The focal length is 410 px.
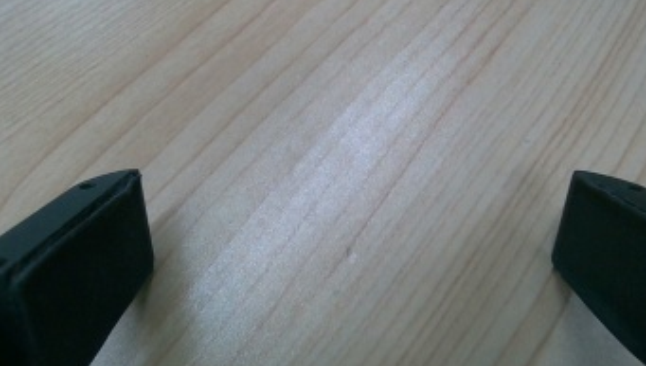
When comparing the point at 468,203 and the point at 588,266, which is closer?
the point at 588,266

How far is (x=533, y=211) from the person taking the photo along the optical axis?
103mm

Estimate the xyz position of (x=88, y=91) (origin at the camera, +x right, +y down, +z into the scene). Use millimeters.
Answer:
(-66, -26, 115)

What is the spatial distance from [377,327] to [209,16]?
10.2cm

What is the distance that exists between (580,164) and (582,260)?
4.0 centimetres

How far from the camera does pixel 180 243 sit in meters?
0.099

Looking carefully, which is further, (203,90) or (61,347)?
(203,90)

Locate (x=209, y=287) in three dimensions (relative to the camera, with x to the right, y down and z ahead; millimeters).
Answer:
(-26, 24, 95)

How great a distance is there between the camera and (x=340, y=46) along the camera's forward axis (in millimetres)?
123

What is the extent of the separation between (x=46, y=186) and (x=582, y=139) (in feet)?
0.467

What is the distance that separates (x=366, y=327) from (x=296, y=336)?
16 mm

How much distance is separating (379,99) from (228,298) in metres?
0.066

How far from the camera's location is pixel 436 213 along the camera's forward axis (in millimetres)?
103

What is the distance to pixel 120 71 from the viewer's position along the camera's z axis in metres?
0.118

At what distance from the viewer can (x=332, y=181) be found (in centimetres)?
10.6

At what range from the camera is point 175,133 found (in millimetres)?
110

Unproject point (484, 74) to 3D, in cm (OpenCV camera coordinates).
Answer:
(4.7, -3.1, 11.9)

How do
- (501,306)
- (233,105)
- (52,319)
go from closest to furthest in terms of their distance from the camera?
(52,319), (501,306), (233,105)

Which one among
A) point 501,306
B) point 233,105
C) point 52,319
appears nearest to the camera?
point 52,319

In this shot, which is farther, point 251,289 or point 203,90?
point 203,90

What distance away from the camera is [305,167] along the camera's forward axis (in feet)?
0.351

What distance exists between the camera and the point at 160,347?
0.294ft
